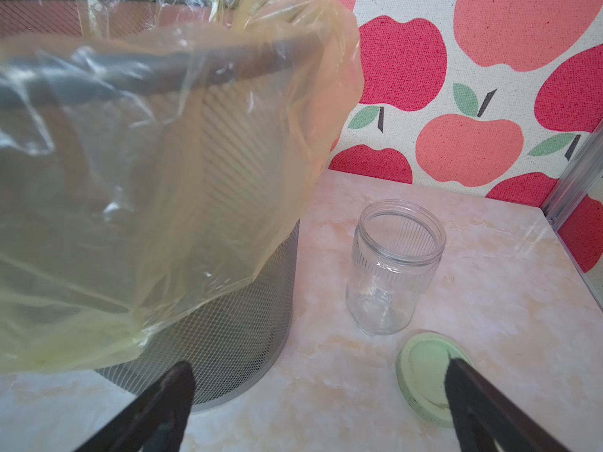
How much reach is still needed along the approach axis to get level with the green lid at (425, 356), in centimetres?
13.3 centimeters
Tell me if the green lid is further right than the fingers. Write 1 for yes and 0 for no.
1
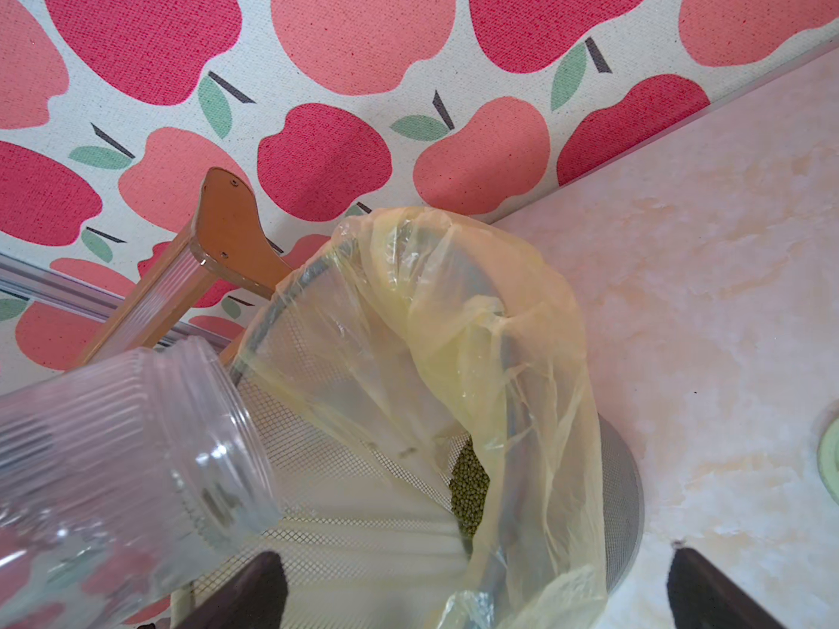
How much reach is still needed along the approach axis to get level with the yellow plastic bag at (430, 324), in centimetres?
10.4 centimeters
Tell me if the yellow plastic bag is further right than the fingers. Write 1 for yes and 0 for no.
0
